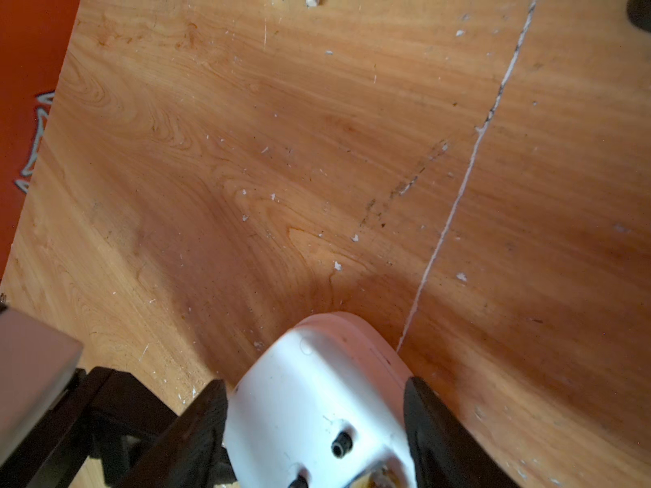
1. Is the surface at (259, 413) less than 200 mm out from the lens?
Yep.
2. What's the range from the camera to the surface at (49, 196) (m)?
Roughly 0.380 m from the viewpoint.
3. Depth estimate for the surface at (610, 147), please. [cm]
11.1 cm from the camera.
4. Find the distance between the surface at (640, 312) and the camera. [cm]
10.5 cm, roughly.
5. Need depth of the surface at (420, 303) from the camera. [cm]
About 13.9 cm from the camera.
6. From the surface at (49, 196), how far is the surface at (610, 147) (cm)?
That's roughly 58.0 cm.
